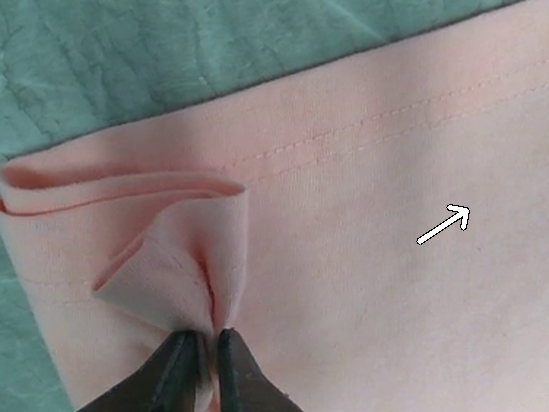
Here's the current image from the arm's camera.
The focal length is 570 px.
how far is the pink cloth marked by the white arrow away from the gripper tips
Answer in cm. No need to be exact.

9 cm

